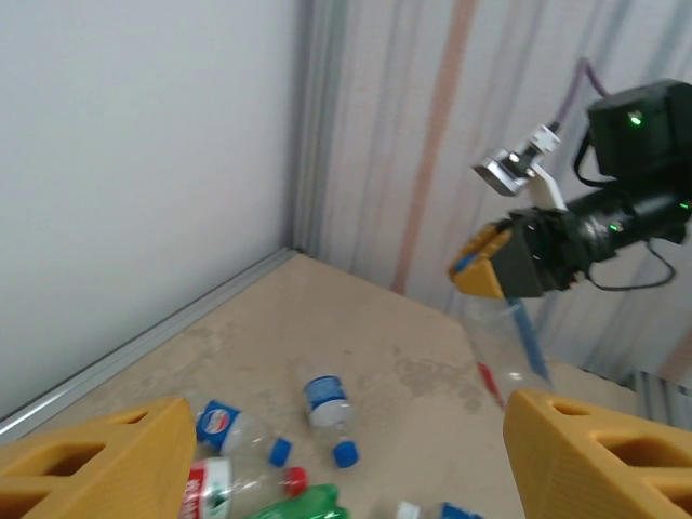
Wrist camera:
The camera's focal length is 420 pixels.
How far is the spot at pixel (36,461) from me, looking through this camera? Tell me briefly.
Answer: The range from the camera to the spot at pixel (36,461) is 6.8cm.
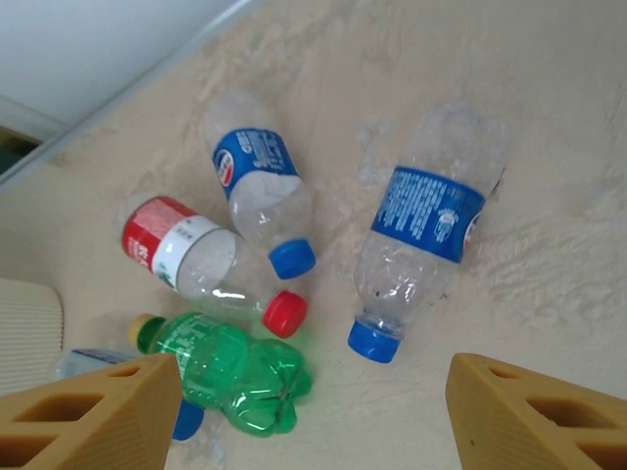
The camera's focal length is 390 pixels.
How far is the spot at pixel (346,114) from me, looking through this camera? Tell me briefly.
Answer: The range from the camera to the spot at pixel (346,114) is 31.4cm.
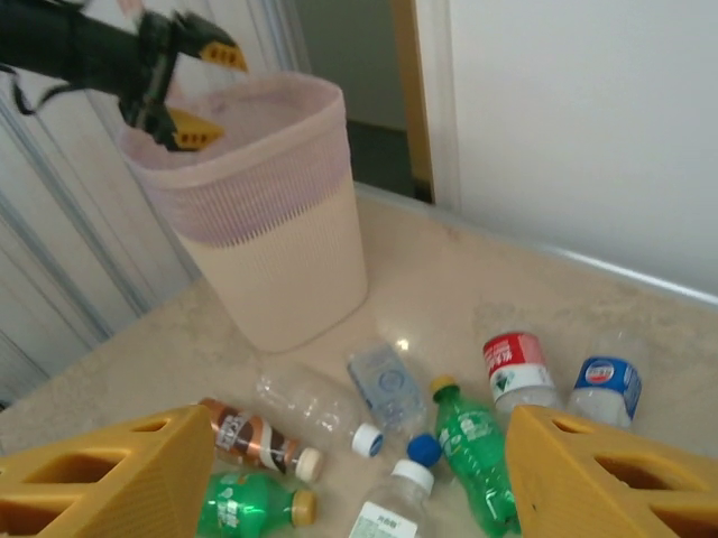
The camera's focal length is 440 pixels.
How far is the spot at pixel (330,122) from me, looking through this camera? Tell me briefly.
Answer: The range from the camera to the spot at pixel (330,122) is 47.9cm.
